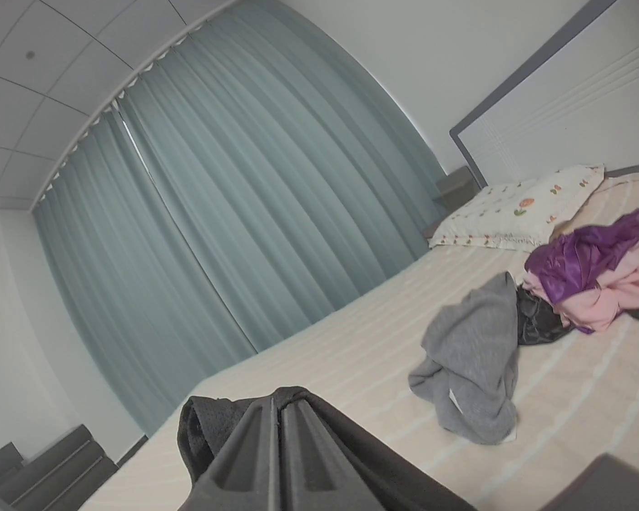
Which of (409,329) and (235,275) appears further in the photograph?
(235,275)

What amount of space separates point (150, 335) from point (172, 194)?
3.630ft

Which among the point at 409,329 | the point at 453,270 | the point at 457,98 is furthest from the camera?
the point at 457,98

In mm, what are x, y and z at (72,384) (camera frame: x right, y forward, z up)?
(-2101, 1135, -1099)

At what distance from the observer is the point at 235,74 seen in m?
1.43

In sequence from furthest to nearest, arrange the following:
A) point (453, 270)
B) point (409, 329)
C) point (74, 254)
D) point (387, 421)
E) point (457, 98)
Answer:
point (74, 254) → point (457, 98) → point (453, 270) → point (409, 329) → point (387, 421)

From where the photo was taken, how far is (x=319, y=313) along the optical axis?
58.37 inches

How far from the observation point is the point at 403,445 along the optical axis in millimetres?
275

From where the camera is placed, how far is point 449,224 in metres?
1.02

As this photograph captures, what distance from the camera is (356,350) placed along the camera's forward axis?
65.1 cm

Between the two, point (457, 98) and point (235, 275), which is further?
point (235, 275)

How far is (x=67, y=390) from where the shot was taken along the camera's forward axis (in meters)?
1.06

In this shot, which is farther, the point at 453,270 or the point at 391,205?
the point at 391,205

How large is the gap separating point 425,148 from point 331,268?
1.01 m

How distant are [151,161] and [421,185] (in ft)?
6.36

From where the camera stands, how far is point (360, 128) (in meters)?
1.47

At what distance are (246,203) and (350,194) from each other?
66.2cm

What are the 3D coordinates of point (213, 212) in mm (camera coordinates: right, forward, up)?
(-697, 1453, 301)

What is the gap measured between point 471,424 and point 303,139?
157.8cm

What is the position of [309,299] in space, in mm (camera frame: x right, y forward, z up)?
(-57, 1478, -277)

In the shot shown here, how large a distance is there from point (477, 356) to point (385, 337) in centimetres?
37.4

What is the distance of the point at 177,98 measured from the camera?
142.9cm

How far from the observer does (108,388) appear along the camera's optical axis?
1.43 metres
